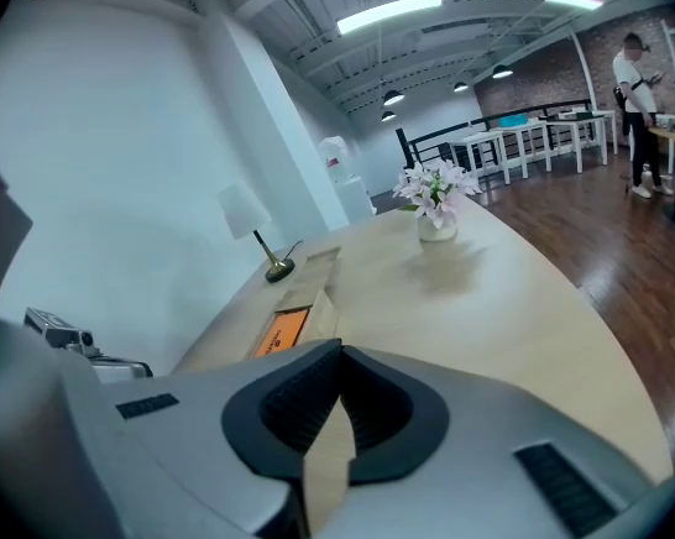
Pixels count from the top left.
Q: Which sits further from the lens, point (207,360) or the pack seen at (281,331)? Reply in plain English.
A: That would be point (207,360).
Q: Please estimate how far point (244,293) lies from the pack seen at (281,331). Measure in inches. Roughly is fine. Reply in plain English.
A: Just about 21 inches.
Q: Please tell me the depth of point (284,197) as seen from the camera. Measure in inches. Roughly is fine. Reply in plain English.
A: The depth is 47 inches.
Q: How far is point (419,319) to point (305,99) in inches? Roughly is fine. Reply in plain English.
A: approx 158 inches
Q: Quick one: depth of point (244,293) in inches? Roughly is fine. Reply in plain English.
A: The camera is 30 inches from point (244,293).
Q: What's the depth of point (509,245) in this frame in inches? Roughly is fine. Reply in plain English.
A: About 12 inches from the camera.
